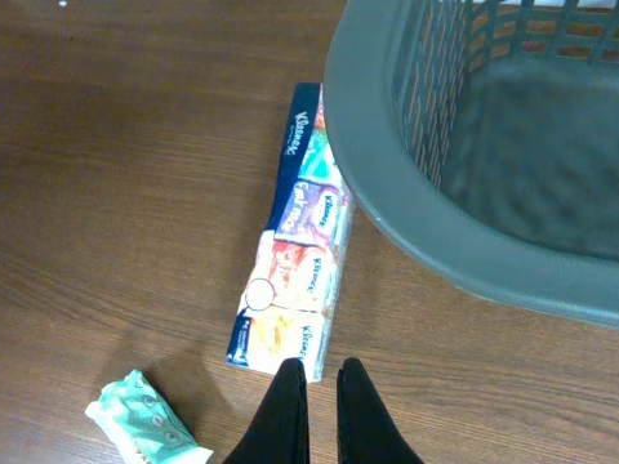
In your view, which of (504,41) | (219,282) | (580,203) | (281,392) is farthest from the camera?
(219,282)

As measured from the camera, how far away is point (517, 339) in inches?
13.54

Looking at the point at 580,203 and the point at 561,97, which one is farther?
the point at 561,97

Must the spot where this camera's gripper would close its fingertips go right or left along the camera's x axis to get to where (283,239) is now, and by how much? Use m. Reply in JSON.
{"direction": "left", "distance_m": 0.028}

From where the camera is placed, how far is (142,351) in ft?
1.38

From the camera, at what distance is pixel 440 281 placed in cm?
37.3

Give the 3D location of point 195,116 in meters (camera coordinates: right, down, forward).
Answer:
(-0.130, -0.132, 0.491)

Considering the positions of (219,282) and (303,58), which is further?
(303,58)

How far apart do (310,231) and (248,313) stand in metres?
0.09

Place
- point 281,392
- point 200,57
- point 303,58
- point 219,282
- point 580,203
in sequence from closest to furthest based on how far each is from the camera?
1. point 281,392
2. point 580,203
3. point 219,282
4. point 303,58
5. point 200,57

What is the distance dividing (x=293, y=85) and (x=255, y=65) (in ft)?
0.19

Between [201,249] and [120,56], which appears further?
[120,56]

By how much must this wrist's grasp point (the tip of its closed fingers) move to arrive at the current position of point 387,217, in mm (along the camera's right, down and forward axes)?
(15, -38, 17)

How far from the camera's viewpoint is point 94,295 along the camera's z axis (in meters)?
0.45

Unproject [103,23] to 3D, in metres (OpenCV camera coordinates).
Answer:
(-0.270, -0.274, 0.569)

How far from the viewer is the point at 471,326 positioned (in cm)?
35.6

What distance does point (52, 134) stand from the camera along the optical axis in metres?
0.53

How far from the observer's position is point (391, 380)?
359 mm

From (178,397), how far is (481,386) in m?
0.27

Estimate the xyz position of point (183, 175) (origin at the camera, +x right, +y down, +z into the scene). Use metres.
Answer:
(-0.137, -0.061, 0.470)

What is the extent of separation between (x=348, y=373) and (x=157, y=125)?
48.0 centimetres

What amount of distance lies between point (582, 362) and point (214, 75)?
1.572 feet

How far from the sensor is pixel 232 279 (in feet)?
1.38

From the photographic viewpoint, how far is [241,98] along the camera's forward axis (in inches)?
19.03

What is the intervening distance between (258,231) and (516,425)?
0.29m

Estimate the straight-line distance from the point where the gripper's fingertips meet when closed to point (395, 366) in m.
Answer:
0.29

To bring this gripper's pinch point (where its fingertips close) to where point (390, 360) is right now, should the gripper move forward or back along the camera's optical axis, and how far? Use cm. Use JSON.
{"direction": "forward", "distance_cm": 26.9}
